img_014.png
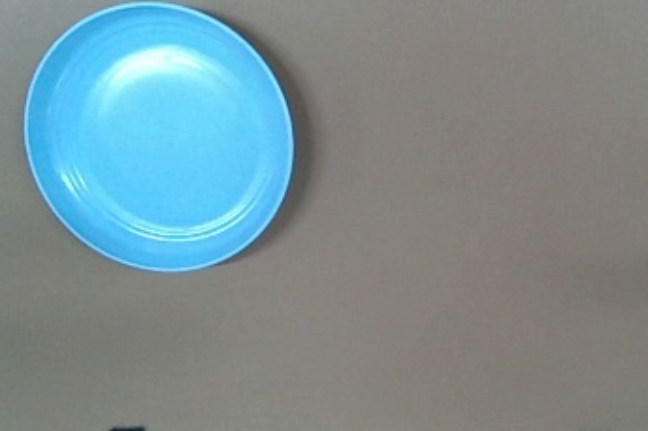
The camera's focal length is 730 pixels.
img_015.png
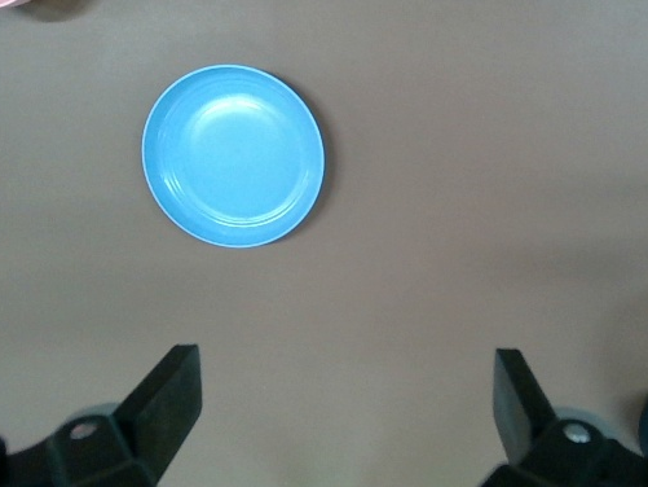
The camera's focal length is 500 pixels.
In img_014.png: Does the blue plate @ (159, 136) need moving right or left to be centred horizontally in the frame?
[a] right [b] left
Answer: [a]
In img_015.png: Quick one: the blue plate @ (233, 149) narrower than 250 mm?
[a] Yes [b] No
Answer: [a]
